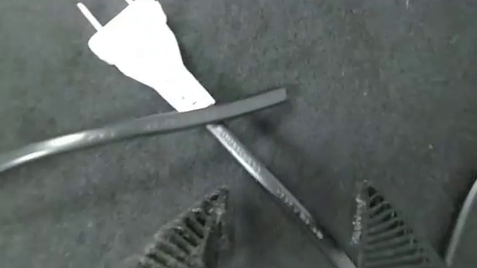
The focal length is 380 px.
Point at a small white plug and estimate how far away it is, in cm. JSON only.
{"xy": [136, 42], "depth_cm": 12.1}
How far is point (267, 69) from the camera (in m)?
0.130
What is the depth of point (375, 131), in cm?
13.4
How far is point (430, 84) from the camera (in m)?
0.134
